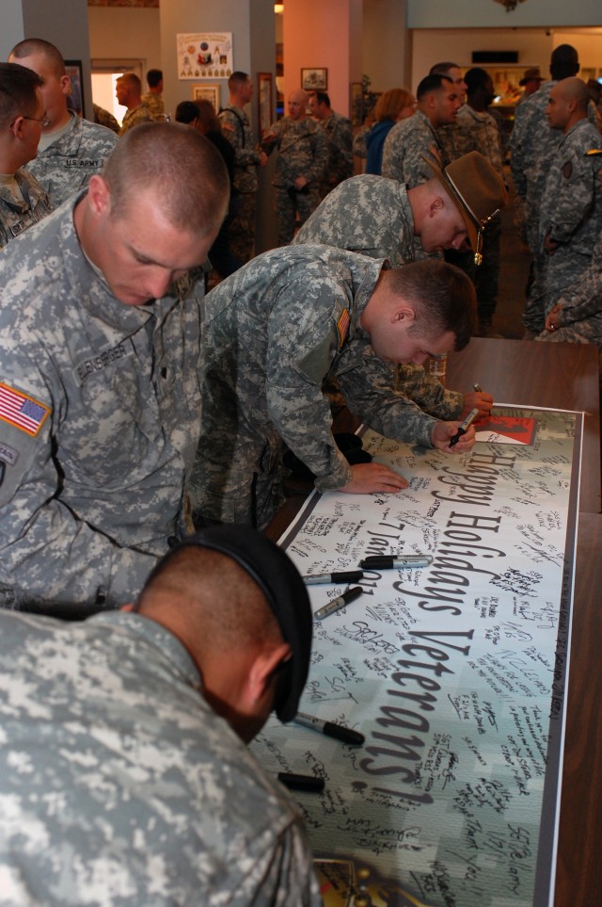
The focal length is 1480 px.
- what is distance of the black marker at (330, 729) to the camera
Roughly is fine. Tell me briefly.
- The camera sees the black marker at (330, 729) at a depth of 220 cm.
